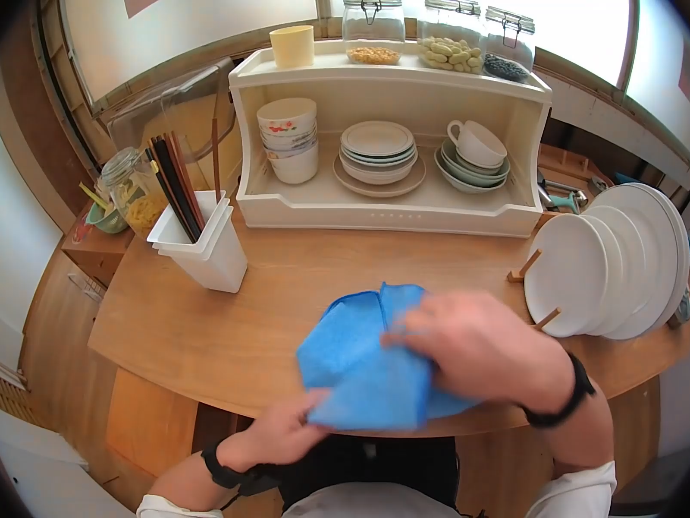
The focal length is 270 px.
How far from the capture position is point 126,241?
67.3cm

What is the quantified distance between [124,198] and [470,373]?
0.826 metres

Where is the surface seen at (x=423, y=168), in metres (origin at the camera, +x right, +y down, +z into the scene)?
(0.164, -0.188, 0.516)

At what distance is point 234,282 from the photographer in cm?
39.4

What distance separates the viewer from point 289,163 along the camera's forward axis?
1.618 feet

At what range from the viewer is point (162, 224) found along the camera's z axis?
12.22 inches

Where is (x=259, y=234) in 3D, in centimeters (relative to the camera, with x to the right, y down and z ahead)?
(-16.3, -4.6, 48.5)

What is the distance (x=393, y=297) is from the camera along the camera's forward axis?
1.261 feet

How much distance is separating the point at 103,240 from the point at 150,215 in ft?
1.681

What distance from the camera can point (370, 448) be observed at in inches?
21.25

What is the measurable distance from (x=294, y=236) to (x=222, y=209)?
0.561 ft

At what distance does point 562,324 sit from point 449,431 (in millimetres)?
216

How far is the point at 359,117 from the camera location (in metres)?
0.590

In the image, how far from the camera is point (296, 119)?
41.4 centimetres

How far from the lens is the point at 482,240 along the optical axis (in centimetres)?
45.5

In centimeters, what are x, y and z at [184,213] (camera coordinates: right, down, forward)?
(-23.2, -6.6, 33.1)

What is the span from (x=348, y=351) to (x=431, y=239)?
9.98 inches
